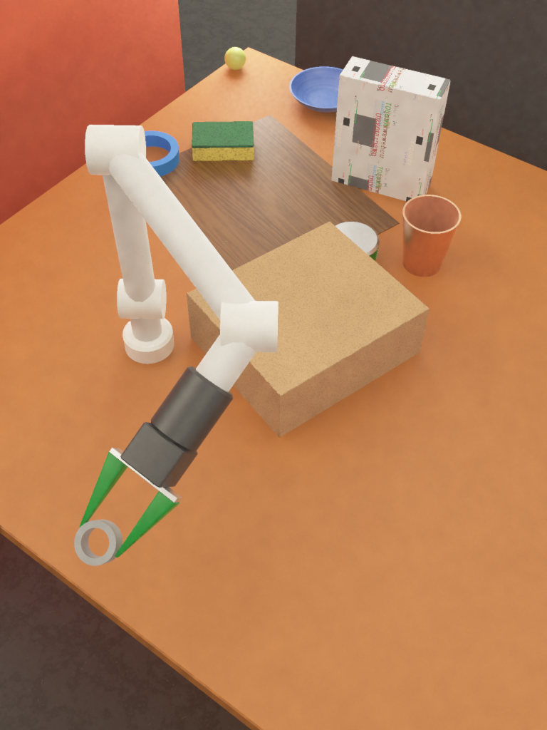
1. Give the 3D distance separating the spot at (169, 170) and the cup at (424, 244).
1.6 feet
2. How far is it from the ball at (235, 58) over to the box at (387, 128)?
1.5 feet
3. Give me the depth of the box at (387, 128).
4.5 feet
4. Which sits in front relative to the camera, the cup at (424, 244) or the ball at (235, 58)?
the cup
